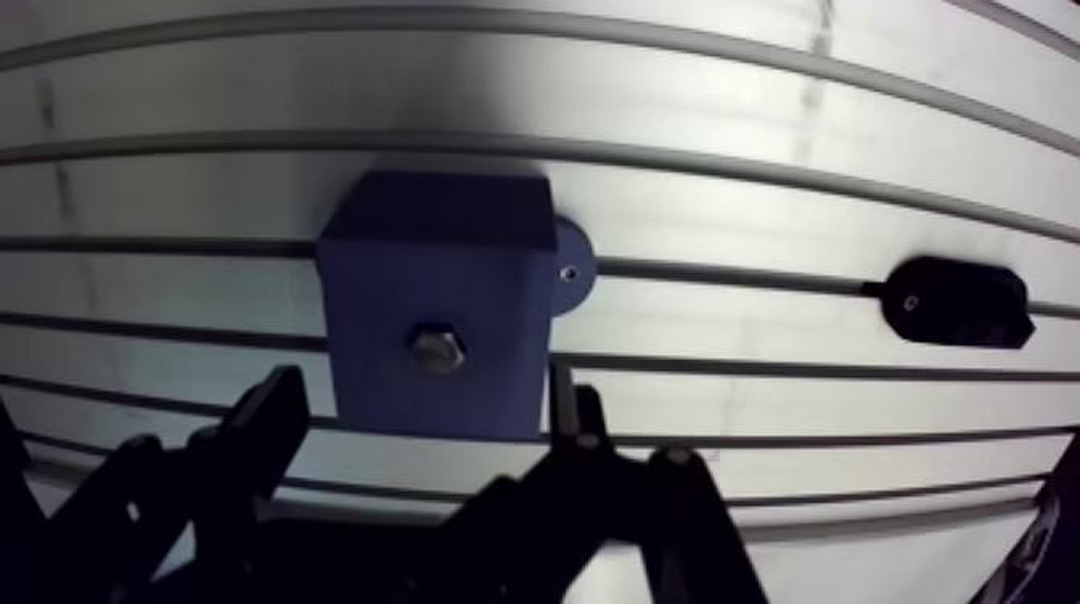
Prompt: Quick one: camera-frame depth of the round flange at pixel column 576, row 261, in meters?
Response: 0.252 m

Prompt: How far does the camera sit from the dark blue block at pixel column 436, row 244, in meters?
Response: 0.184 m

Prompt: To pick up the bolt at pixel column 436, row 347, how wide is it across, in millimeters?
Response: 17 mm

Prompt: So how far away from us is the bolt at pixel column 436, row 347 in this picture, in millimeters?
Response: 197 mm

